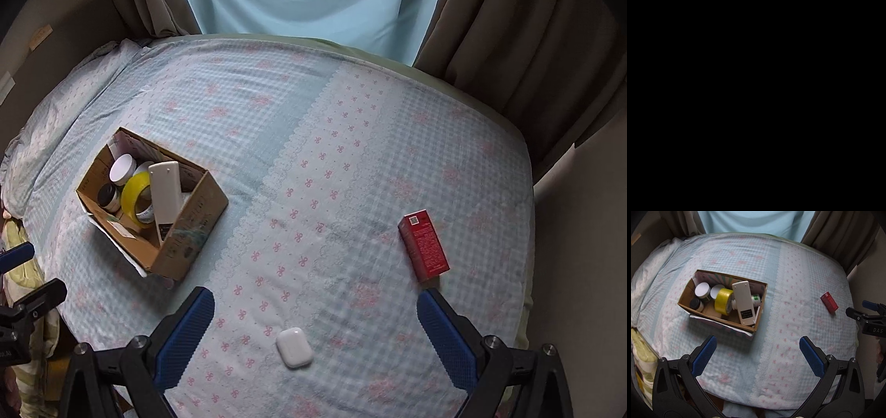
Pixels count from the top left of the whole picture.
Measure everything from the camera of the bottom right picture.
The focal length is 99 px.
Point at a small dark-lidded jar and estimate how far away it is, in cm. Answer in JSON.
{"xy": [695, 303], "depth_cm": 34.1}
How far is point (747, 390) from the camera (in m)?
0.270
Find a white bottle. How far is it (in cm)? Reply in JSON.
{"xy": [756, 299], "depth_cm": 36.2}
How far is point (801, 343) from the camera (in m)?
0.103
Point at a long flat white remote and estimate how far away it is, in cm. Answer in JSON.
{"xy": [743, 302], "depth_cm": 33.7}
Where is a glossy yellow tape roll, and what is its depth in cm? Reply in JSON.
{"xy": [722, 301], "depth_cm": 31.1}
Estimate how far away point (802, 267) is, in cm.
50.9
